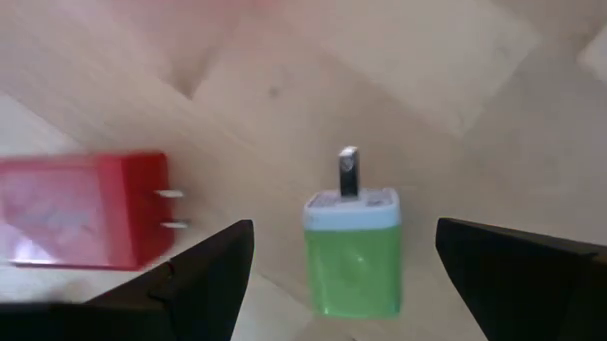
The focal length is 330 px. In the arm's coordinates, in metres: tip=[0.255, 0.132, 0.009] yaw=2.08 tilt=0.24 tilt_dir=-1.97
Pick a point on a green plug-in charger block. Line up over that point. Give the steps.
Green plug-in charger block: pixel (352, 253)
Where the gripper would land: (351, 235)
Offset right in the picture ≈ 0.001 m
Offset up in the picture ≈ -0.004 m
Picture right, in the arm's axes = (cos(yaw), sin(yaw)) = (cos(2.08), sin(2.08)) = (-0.487, 0.873)
Picture up, in the arm's axes = (-sin(yaw), cos(yaw)) = (-0.873, -0.487)
Move = offset right × picture right + offset up × picture up = 0.001 × (-0.487, 0.873) + (-0.004) × (-0.873, -0.487) = (0.003, 0.003) m
New position = tip + move = (0.255, 0.132) + (0.003, 0.003) = (0.258, 0.135) m
Distance to move = √(0.003² + 0.003²) = 0.004 m
Lined up before moving (within 0.02 m)? 0.004 < 0.02, so yes
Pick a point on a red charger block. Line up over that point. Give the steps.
Red charger block: pixel (81, 224)
Where the gripper would land: (351, 235)
Offset right in the picture ≈ -0.098 m
Offset up in the picture ≈ 0.000 m
Picture right, in the arm's axes = (cos(yaw), sin(yaw)) = (cos(2.08), sin(2.08)) = (-0.487, 0.873)
Picture up, in the arm's axes = (-sin(yaw), cos(yaw)) = (-0.873, -0.487)
Move = offset right × picture right + offset up × picture up = -0.098 × (-0.487, 0.873) + 0.000 × (-0.873, -0.487) = (0.048, -0.086) m
New position = tip + move = (0.255, 0.132) + (0.048, -0.086) = (0.303, 0.046) m
Distance to move = √(0.048² + (-0.086)²) = 0.098 m
Lined up before moving (within 0.02 m)? 0.098 ≥ 0.02, so no
